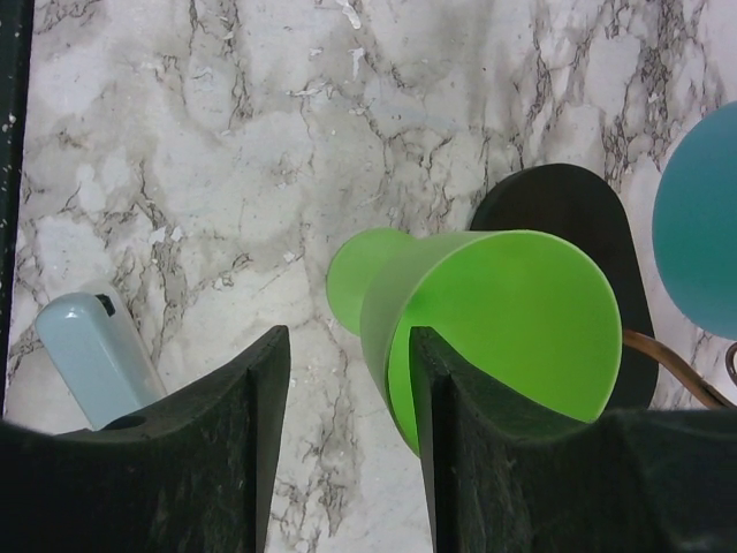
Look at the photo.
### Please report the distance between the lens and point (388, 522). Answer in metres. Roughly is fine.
It's 0.33 m away.

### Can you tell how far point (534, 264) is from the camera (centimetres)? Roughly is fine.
Approximately 16 cm.

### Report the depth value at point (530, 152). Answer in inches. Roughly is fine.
Point (530, 152) sits about 12 in away.

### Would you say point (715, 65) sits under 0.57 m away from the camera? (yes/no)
yes

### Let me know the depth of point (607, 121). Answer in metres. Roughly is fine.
Depth: 0.33 m.

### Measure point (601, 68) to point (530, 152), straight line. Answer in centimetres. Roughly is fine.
Best guess: 8 cm.

